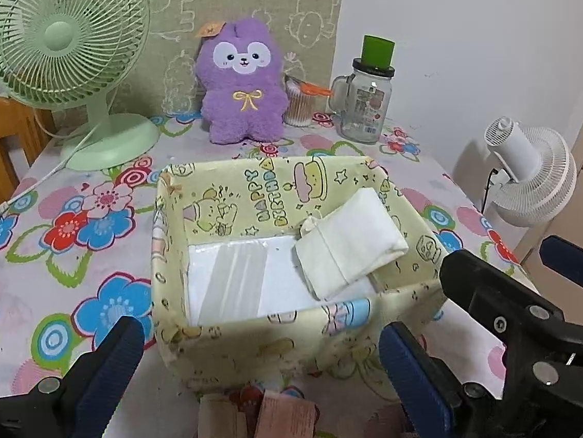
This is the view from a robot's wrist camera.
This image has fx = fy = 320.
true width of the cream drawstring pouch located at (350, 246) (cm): 9.0
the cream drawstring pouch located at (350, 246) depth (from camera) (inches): 9.8
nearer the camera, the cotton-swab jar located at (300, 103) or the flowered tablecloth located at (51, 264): flowered tablecloth
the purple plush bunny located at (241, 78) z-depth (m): 0.439
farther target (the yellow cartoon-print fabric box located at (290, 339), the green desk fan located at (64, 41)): green desk fan
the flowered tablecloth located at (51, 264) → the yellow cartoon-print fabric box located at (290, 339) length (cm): 27.5
